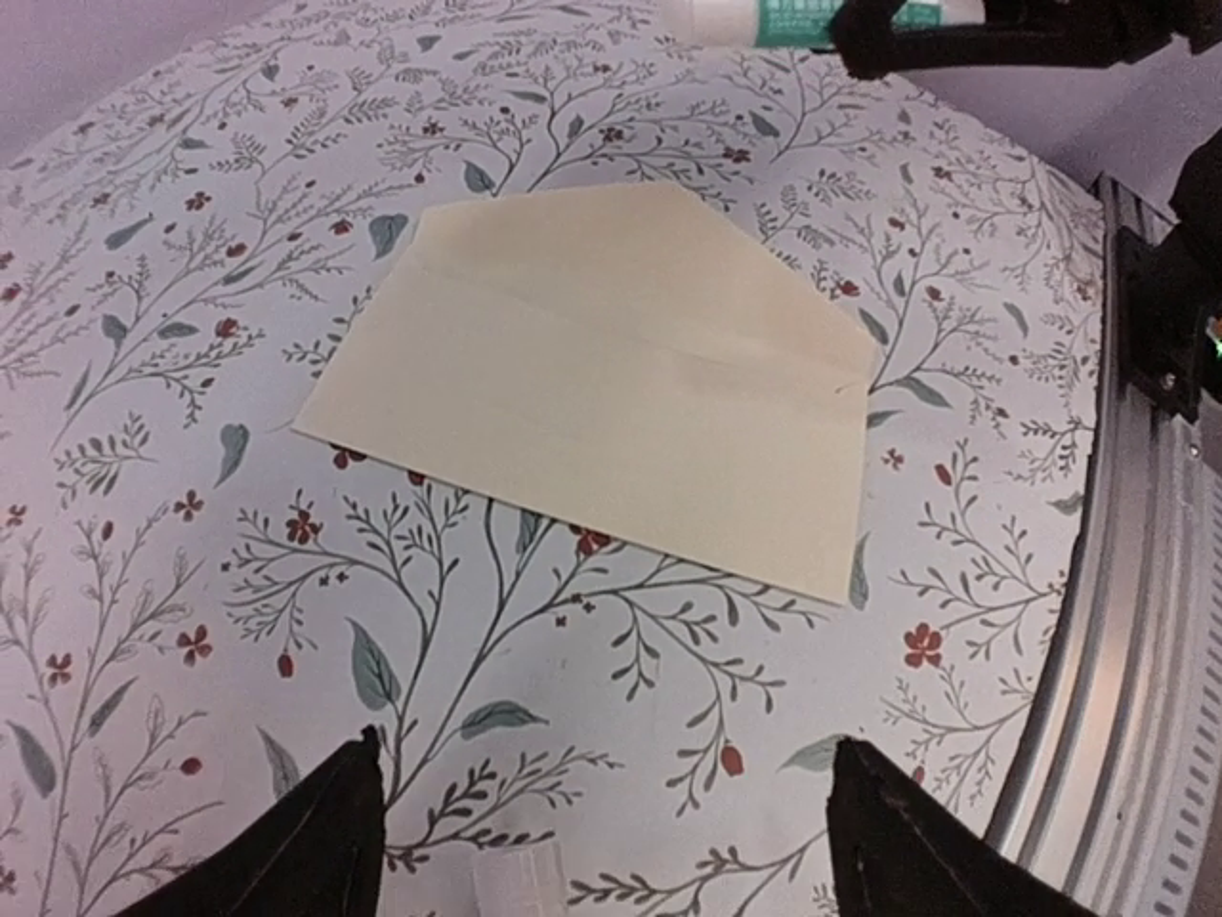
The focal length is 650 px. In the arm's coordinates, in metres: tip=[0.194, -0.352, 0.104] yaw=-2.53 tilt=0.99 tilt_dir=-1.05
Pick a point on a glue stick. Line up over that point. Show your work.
Glue stick: at (701, 29)
Where the gripper would land: (566, 790)
Error right in the picture ≈ 0.018 m
Error up in the picture ≈ 0.147 m
Picture right, in the arm's axes = (cos(yaw), sin(yaw)) = (cos(-2.53), sin(-2.53)) = (-0.819, -0.574)
Picture up, in the arm's axes = (-sin(yaw), cos(yaw)) = (0.574, -0.819)
Move = error right · picture right + error up · picture up = 0.018 · (-0.819, -0.574) + 0.147 · (0.574, -0.819) = (0.070, -0.131) m
Goal = tip + move = (0.194, -0.352) + (0.070, -0.131) = (0.264, -0.483) m
Distance to move = √(0.070² + (-0.131)²) = 0.149 m
Lined up before moving (within 0.02 m)? 0.149 ≥ 0.02, so no
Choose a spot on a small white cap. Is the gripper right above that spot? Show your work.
Small white cap: at (520, 883)
Where the gripper would land: (566, 790)
Error right in the picture ≈ -0.014 m
Error up in the picture ≈ -0.030 m
Picture right, in the arm's axes = (cos(yaw), sin(yaw)) = (cos(-2.53), sin(-2.53)) = (-0.819, -0.574)
Picture up, in the arm's axes = (-sin(yaw), cos(yaw)) = (0.574, -0.819)
Move = error right · picture right + error up · picture up = -0.014 · (-0.819, -0.574) + (-0.030) · (0.574, -0.819) = (-0.006, 0.033) m
Goal = tip + move = (0.194, -0.352) + (-0.006, 0.033) = (0.188, -0.319) m
Distance to move = √((-0.006)² + 0.033²) = 0.034 m
Lined up (within 0.02 m)? 0.034 ≥ 0.02, so no
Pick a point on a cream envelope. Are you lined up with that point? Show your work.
Cream envelope: at (600, 367)
Where the gripper would land: (566, 790)
Error right in the picture ≈ 0.010 m
Error up in the picture ≈ 0.159 m
Picture right, in the arm's axes = (cos(yaw), sin(yaw)) = (cos(-2.53), sin(-2.53)) = (-0.819, -0.574)
Picture up, in the arm's axes = (-sin(yaw), cos(yaw)) = (0.574, -0.819)
Move = error right · picture right + error up · picture up = 0.010 · (-0.819, -0.574) + 0.159 · (0.574, -0.819) = (0.083, -0.136) m
Goal = tip + move = (0.194, -0.352) + (0.083, -0.136) = (0.277, -0.488) m
Distance to move = √(0.083² + (-0.136)²) = 0.159 m
Lined up (within 0.02 m)? 0.159 ≥ 0.02, so no
